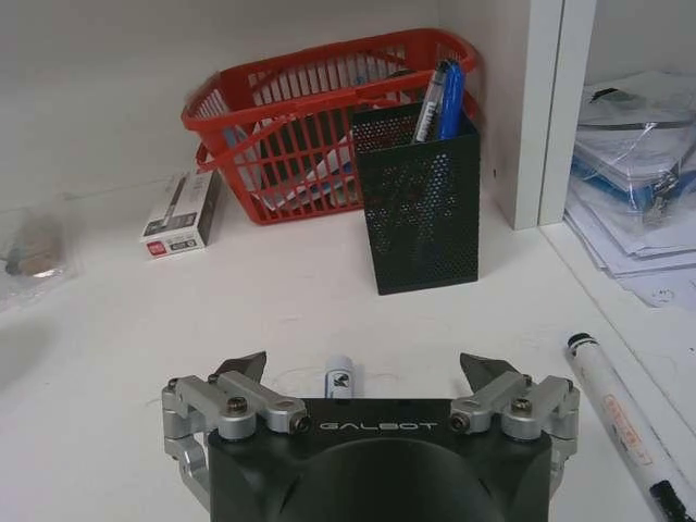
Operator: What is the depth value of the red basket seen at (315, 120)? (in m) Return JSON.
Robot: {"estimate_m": 0.336}
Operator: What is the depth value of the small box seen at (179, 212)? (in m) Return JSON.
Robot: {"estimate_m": 0.421}
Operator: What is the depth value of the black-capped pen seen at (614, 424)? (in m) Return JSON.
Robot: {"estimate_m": 0.200}
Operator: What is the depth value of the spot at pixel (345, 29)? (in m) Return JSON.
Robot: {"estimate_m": 0.457}
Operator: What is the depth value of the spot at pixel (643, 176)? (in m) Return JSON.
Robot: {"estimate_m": 0.300}
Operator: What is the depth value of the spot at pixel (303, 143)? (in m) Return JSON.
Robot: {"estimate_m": 0.357}
